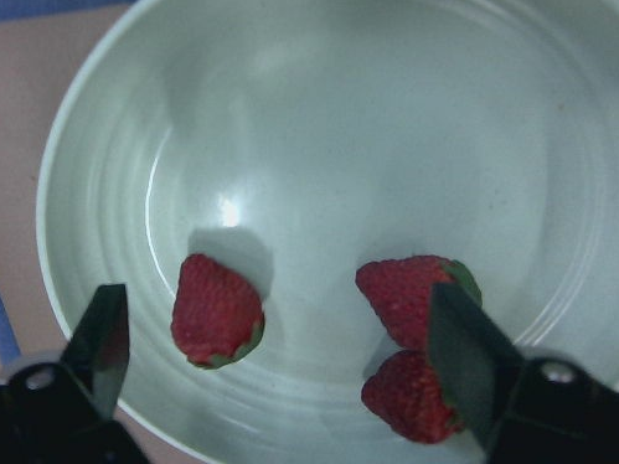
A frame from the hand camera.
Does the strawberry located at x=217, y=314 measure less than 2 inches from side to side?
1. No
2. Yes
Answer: 2. Yes
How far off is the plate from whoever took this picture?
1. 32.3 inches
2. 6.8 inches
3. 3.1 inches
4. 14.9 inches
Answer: 2. 6.8 inches
